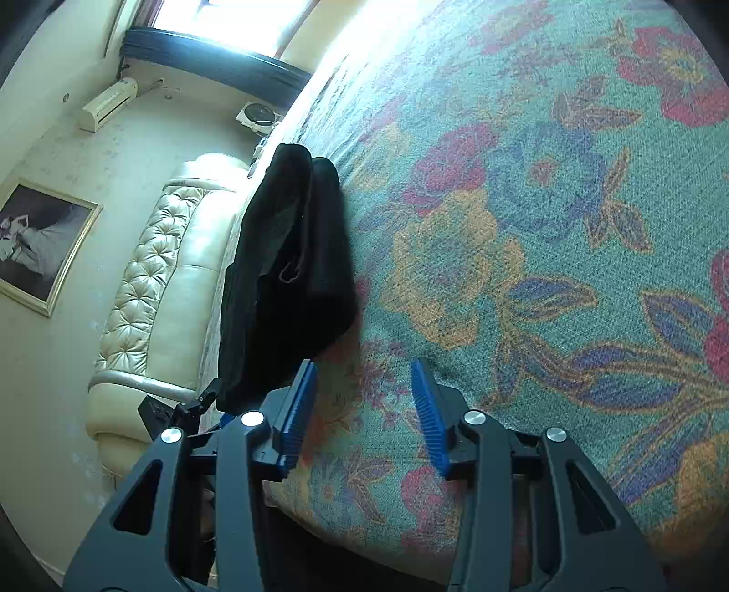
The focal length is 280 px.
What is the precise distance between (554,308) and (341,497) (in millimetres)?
155

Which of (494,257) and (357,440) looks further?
(357,440)

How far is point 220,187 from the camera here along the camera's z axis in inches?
60.63

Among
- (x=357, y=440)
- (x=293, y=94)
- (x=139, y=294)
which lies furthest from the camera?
(x=293, y=94)

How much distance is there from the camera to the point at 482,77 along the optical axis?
0.425 feet

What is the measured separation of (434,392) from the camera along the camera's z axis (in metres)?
0.092

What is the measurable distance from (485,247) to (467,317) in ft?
0.101

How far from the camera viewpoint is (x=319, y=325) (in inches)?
6.84

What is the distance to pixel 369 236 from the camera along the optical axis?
19.2 centimetres

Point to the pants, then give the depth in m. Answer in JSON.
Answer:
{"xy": [290, 269], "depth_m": 0.170}

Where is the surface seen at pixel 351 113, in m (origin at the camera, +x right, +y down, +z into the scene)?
(-0.020, -0.245, 0.319)

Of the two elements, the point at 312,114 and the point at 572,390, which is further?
the point at 312,114

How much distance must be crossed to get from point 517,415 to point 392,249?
11.5 cm

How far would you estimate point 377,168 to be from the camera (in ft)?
0.698

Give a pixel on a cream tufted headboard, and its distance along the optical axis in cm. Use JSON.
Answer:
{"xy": [146, 295], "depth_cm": 109.8}

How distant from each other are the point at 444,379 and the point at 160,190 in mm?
2300

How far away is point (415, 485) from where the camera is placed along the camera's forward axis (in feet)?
0.336

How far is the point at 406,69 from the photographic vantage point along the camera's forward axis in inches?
8.95

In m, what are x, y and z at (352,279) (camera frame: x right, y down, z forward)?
(-0.009, -0.010, 0.188)
